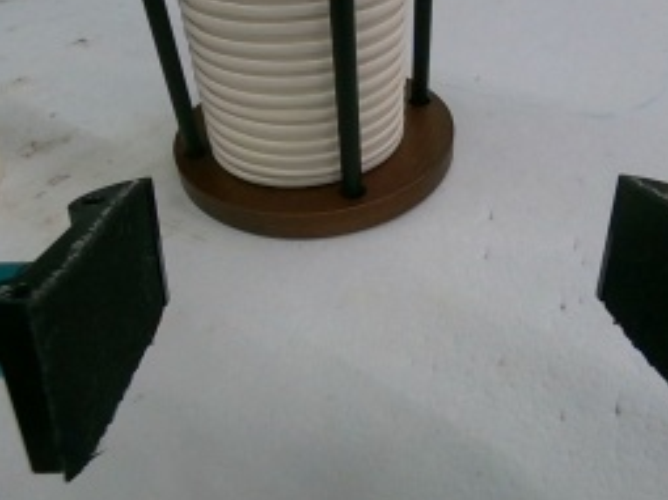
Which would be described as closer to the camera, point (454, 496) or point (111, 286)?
point (111, 286)

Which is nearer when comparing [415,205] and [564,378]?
[564,378]

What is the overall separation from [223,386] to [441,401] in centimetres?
5.5

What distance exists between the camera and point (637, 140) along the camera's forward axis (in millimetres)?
218

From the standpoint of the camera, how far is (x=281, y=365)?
15.2cm

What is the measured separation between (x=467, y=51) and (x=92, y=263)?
249mm

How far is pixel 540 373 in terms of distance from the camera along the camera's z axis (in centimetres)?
14.4

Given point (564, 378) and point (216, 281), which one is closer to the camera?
point (564, 378)

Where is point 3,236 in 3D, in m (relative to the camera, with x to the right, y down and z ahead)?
(-0.116, -0.005, 0.200)

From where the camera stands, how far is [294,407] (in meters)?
0.14

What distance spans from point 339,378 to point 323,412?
0.034 feet

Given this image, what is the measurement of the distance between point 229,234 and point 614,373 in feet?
0.40

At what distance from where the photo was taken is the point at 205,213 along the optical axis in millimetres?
201

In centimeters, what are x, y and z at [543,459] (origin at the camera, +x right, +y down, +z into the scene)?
(4.7, 4.7, 12.8)

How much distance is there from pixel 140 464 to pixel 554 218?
143mm

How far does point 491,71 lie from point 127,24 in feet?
0.72

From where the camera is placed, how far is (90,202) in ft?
0.30

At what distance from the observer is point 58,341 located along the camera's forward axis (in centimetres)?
7.1

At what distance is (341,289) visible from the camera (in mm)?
171

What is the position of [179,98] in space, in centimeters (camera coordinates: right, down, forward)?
(-5.2, -5.2, 19.3)

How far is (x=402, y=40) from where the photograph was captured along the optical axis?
0.18 m

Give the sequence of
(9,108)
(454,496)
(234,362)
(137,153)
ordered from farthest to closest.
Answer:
(9,108) → (137,153) → (234,362) → (454,496)

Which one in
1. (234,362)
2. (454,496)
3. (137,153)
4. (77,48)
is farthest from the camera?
(77,48)
